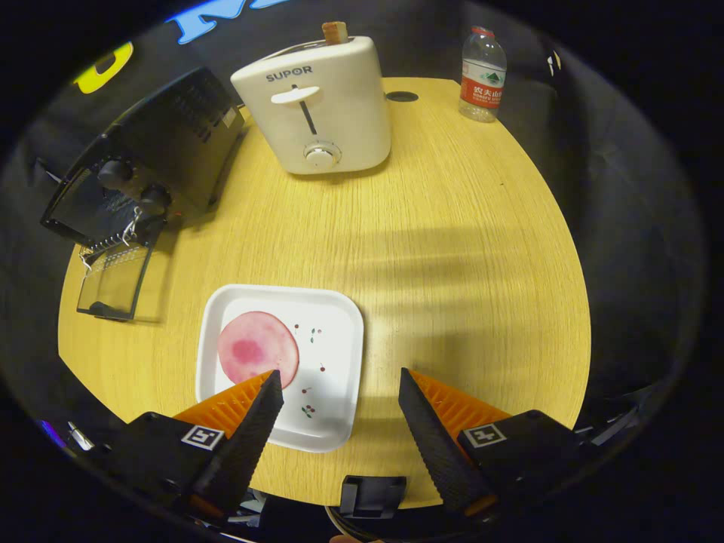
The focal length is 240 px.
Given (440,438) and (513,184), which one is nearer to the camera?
(440,438)

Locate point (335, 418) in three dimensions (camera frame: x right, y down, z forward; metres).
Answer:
(-0.018, 0.132, 0.156)

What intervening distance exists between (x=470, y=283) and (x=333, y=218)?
14.4cm

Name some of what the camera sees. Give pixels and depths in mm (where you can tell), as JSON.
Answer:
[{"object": "white pop-up toaster", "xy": [320, 105], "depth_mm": 156}, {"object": "white square plate", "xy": [330, 332], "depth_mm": 184}, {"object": "water bottle", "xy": [483, 74]}, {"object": "black toaster oven", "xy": [157, 161], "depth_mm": 145}, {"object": "round wooden table", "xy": [474, 264], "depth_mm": 192}]

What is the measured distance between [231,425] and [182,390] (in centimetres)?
19.1

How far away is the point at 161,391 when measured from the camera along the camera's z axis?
0.175 meters

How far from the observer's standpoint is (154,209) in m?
0.189

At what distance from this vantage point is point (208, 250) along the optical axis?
0.787ft

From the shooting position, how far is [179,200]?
8.00 inches

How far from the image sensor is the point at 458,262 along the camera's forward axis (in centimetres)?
19.5

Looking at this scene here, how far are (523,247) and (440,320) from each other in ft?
0.385

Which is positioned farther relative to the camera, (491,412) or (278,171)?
(278,171)

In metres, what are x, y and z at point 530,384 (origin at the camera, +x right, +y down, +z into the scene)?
(0.144, 0.105, 0.142)

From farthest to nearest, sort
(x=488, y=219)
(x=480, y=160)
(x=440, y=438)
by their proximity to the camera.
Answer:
(x=480, y=160), (x=488, y=219), (x=440, y=438)

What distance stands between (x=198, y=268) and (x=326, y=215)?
16.2 cm

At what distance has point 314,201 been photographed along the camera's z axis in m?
0.244

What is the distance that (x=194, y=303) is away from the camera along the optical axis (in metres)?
0.215

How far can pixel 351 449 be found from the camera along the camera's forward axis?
14.3 centimetres
